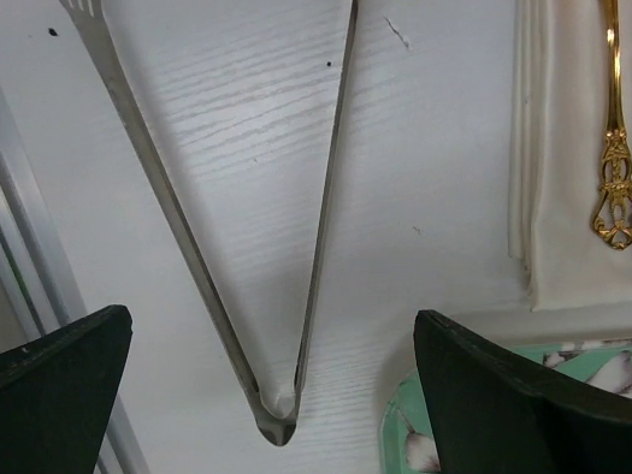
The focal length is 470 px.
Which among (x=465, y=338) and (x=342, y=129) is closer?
(x=465, y=338)

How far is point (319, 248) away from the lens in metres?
0.238

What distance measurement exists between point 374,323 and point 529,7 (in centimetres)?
15.6

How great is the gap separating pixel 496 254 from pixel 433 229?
0.033 meters

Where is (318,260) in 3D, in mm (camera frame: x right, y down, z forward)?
(1, 12, 239)

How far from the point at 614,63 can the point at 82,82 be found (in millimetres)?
243

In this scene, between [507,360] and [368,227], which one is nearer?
[507,360]

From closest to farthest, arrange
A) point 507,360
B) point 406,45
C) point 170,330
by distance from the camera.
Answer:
point 507,360
point 406,45
point 170,330

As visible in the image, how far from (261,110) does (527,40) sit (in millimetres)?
120

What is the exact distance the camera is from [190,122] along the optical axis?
0.758ft

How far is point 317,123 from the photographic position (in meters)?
0.228

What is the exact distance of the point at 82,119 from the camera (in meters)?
0.235

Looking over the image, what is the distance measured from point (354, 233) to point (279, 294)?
49 millimetres

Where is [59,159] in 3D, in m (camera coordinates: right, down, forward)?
(-0.134, -0.041, 0.239)

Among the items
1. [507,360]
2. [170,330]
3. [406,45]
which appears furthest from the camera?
[170,330]

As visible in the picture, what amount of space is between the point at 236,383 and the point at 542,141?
19.1 cm

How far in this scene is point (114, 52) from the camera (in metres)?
0.228

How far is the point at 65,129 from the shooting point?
0.774ft

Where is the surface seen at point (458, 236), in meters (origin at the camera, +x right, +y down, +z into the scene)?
(0.068, 0.000, 0.232)

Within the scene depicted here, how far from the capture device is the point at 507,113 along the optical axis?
0.727 feet

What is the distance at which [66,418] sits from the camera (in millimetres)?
104

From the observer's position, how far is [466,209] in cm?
23.0
